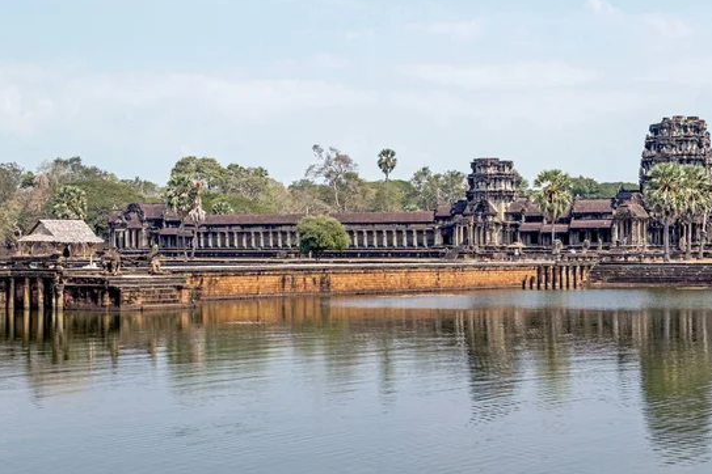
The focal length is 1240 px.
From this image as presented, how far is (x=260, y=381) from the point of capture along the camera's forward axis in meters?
46.0

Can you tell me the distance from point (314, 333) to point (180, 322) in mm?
9077

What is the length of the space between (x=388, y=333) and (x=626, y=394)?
22.7 meters

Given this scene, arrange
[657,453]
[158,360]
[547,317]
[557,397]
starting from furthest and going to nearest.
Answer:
[547,317]
[158,360]
[557,397]
[657,453]

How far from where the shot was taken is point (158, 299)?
76.4 m

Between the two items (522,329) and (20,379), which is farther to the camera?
(522,329)

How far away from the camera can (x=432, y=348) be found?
57.6m

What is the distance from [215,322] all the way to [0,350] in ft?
52.5

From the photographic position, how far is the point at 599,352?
56.9 meters

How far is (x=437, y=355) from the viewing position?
54877mm

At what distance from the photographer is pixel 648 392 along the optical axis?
145 feet

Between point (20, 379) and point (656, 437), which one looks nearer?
point (656, 437)

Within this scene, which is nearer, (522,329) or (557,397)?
(557,397)

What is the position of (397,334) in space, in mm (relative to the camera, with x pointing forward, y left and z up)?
(64275, -2172, -5057)

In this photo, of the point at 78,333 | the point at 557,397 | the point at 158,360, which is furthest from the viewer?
the point at 78,333

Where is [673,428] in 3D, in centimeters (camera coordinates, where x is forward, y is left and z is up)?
(3732, -952, -577)

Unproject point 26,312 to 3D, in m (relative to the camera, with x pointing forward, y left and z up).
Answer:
(75.52, 20.05, -4.59)

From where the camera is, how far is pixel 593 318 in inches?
3038

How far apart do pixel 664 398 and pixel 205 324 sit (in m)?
31.9

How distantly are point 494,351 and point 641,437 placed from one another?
68.9 ft

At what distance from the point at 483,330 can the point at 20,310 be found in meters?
28.9

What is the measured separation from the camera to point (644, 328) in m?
70.5

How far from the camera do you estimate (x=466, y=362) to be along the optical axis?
5254cm
